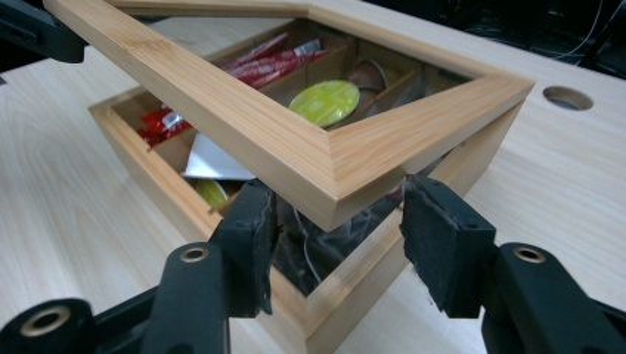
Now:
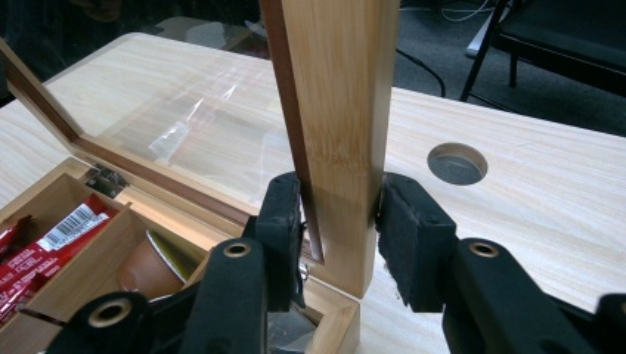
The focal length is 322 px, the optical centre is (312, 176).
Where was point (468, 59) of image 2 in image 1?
hidden
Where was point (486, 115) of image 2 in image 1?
[595, 77]
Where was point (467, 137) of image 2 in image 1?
[577, 85]
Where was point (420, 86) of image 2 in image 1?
hidden
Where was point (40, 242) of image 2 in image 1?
[295, 49]
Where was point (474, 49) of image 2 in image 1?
hidden
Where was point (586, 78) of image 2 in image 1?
out of view
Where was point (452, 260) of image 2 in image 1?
on the gripper
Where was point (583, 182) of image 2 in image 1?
out of view
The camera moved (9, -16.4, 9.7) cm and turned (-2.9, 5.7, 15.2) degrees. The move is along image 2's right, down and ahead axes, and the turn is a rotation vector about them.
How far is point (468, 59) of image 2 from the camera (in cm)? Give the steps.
Same point in image 1: hidden, so can't triangulate
Estimated depth ≈ 142.3 cm
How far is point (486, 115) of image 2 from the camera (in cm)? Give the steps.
Same point in image 1: (595, 77)
Lens distortion: small
Corrected for the turn = (595, 77) rotated by (2.9, -5.7, -15.2) degrees = (513, 3)
Parallax in y = 3 - 115 = -112 px
Pixels from centre = 3 - 176 = -173 px
Depth = (focal length · move down - pixels from centre · move ahead) / parallax = (322 · (-16.4) - (-173) · 9.7) / (-112) = (-5280.8 - (-1678.1)) / (-112) = -3602.7 / (-112) = 32.2 cm
